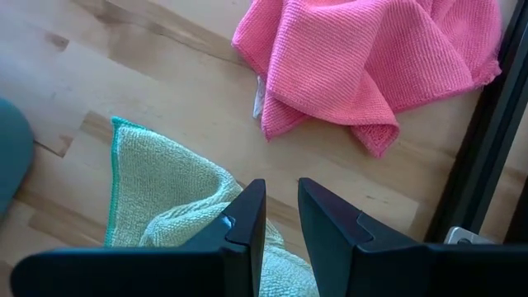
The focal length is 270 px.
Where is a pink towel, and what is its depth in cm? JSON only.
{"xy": [363, 58], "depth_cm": 17.7}
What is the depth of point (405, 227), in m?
0.20
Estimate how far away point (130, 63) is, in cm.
21.8
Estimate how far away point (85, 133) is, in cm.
21.2
